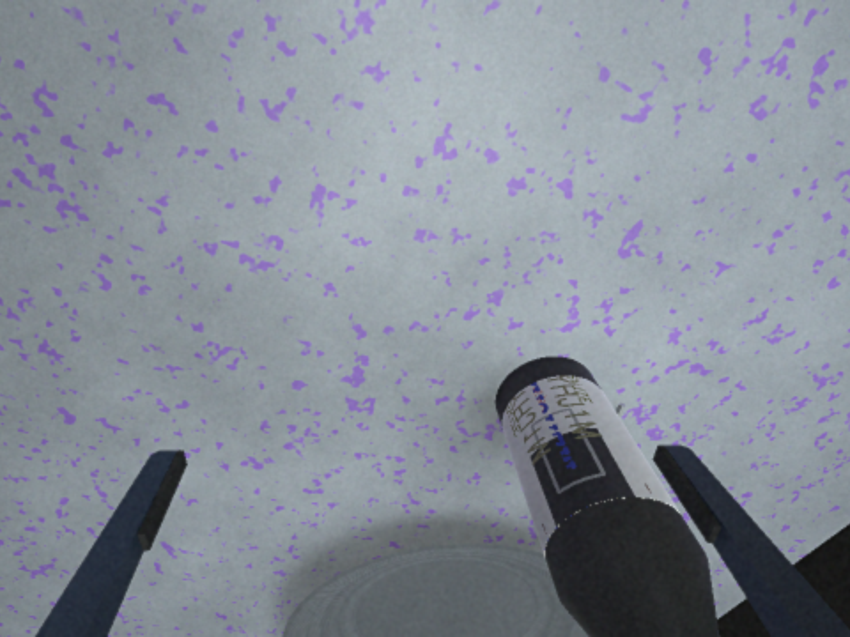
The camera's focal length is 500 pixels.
Operator question: how far should I jog the arm left/right and up/down to center on the bottle in inches? Leave out the unit. Use signs: + is right and down.
=> +2.4, +2.0
In end-effector terms, how much left/right and up/down until the tool tip points at the point at (847, 230) in inches? Leave out the unit. Count right and down as positive.
=> +7.2, -0.5
If the gripper moves 2 inches in the direction it points, is it still short of the point at (741, 436), or not? (yes/no)
=> yes
